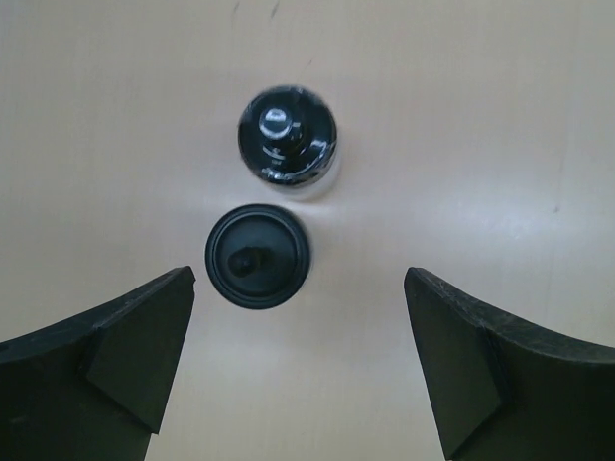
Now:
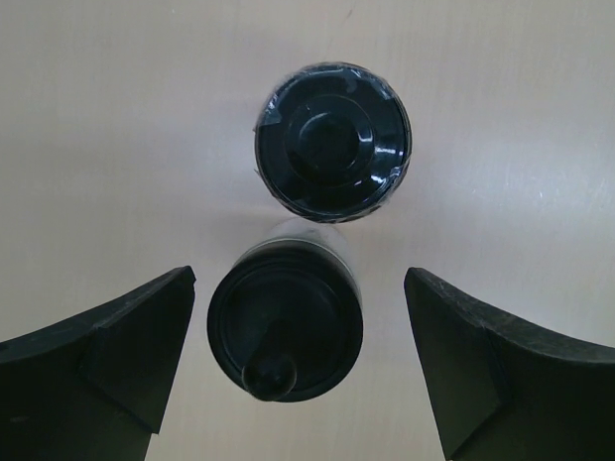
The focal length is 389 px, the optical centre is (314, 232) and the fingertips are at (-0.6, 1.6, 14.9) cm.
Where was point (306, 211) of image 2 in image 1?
[271, 176]
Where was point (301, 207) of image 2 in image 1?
[268, 173]
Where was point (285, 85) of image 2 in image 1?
[256, 98]
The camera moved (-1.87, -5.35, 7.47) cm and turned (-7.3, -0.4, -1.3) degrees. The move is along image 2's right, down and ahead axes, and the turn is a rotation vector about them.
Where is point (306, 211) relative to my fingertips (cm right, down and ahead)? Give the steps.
Match in image 1: (271, 176)
Lens distortion: small
Without the rotation = (271, 176) rotated by (7.3, 0.4, 1.3) degrees = (275, 123)
Parallax in y = 123 - 211 = -88 px
Pixels from centre = 123 - 232 = -109 px
Depth = (focal length * move down - pixels from centre * move ahead) / parallax = (389 * (-5.35) - (-109) * 7.47) / (-88) = (-2081.15 - (-814.23)) / (-88) = -1266.92 / (-88) = 14.4 cm
Right of the camera = (x - centre x) * depth / focal length = (306 - 314) * 14.4 / 389 = -0.3 cm
Down from the camera = (y - centre y) * depth / focal length = (211 - 232) * 14.4 / 389 = -0.8 cm
Offset = (right, down, depth) - fingertips = (-0.3, -0.8, 14.4) - (-0.6, 1.6, 14.9) = (0.3, -2.4, -0.5) cm
Would closing now pinch that exact spot? no
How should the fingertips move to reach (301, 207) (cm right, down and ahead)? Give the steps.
Match in image 1: (268, 173)
Lens distortion: small
Without the rotation = (268, 173) rotated by (7.3, 0.4, 1.3) degrees = (271, 120)
Parallax in y = 120 - 207 = -87 px
Pixels from centre = 120 - 232 = -112 px
Depth = (focal length * move down - pixels from centre * move ahead) / parallax = (389 * (-5.35) - (-112) * 7.47) / (-87) = (-2081.15 - (-836.64)) / (-87) = -1244.51 / (-87) = 14.3 cm
Right of the camera = (x - centre x) * depth / focal length = (301 - 314) * 14.3 / 389 = -0.5 cm
Down from the camera = (y - centre y) * depth / focal length = (207 - 232) * 14.3 / 389 = -0.9 cm
Offset = (right, down, depth) - fingertips = (-0.5, -0.9, 14.3) - (-0.6, 1.6, 14.9) = (0.1, -2.5, -0.6) cm
Would closing now pinch that exact spot? no
